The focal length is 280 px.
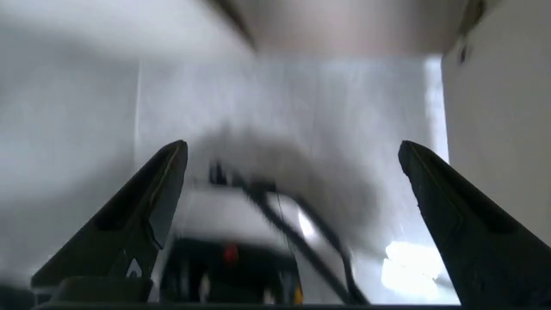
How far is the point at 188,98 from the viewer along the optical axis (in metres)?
0.838

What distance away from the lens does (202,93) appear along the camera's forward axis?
0.829m

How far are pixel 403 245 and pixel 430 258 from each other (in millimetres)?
65

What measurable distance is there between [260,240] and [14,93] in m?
0.573

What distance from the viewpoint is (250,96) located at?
2.600 feet

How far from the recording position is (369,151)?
711 millimetres

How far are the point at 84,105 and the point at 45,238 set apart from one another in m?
0.322

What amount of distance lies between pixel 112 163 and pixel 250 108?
1.356 feet

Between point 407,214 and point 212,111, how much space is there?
0.588 metres

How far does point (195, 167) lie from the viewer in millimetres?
831

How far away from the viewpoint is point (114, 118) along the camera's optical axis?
2.535 ft

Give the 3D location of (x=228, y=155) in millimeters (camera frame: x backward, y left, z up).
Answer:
(-807, 130, -6)

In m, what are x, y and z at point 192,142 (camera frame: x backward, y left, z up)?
(-0.837, 0.242, 0.032)

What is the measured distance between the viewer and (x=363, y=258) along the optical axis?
71.0cm

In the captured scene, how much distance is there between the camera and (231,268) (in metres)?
0.636

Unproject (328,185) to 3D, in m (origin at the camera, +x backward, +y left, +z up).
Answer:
(-0.736, -0.141, -0.084)

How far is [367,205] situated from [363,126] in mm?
200

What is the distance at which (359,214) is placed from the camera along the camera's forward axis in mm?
709
